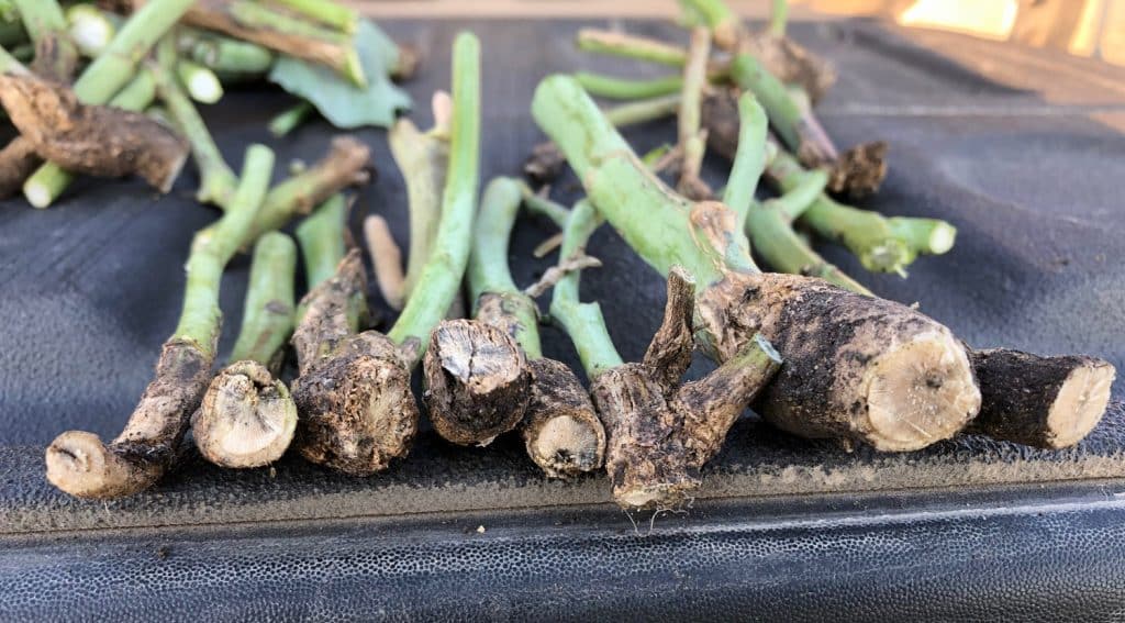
The brown root tip at (1040,396) lies at a distance from the soil-covered root at (846,362) of about 5 centimeters.
Measured point to point, the discolored stem tissue at (171,368) and the pale cut surface at (920,393) are 18 centimeters apart.
From the camera's viewpoint, the closer of pixel (9,166) and the brown root tip at (1040,396) is the brown root tip at (1040,396).
Along the camera's viewing axis, the pale cut surface at (920,393) is 21 centimeters out.
The soil-covered root at (846,362) appears at a camera distance of 21 centimeters.
Along the camera's viewing axis, pixel (1004,418) is 22 centimeters out.
In this photo, of pixel (1007,289) and the discolored stem tissue at (171,368), the more distant one is pixel (1007,289).
From where the picture was taken, pixel (865,523) is about 24 centimeters away.
